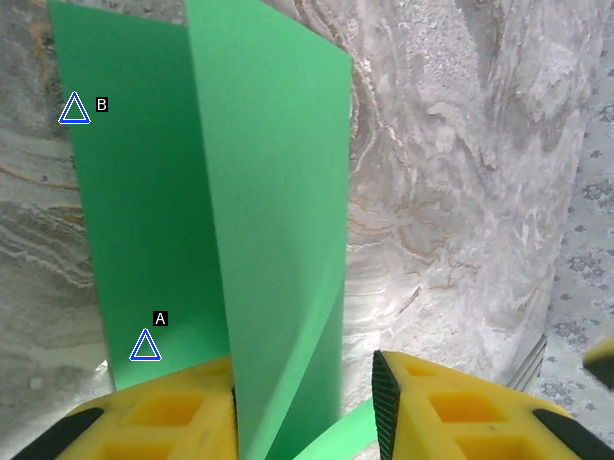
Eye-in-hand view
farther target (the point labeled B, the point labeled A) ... point labeled A
